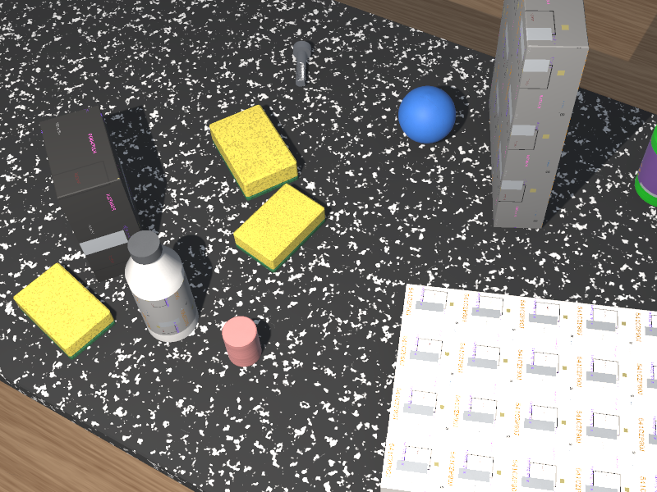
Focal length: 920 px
| the ball @ (427, 114) camera distance | 1.036 m |
| camera-nearest of the bottle @ (160, 288) and the spot at (342, 112) | The bottle @ (160, 288) |
| proximity winner the spot at (239, 326) vs the spot at (44, 193) | The spot at (239, 326) |
| nearer the camera, the cylinder @ (241, 341) or the spot at (149, 189) | The cylinder @ (241, 341) |
| closest between the sponge @ (279, 227) and the spot at (374, 24) | The sponge @ (279, 227) |
| the spot at (149, 189) → the cylinder @ (241, 341) length | 0.262 m |
| the bottle @ (160, 288) / the sponge @ (279, 227) distance | 0.175 m |
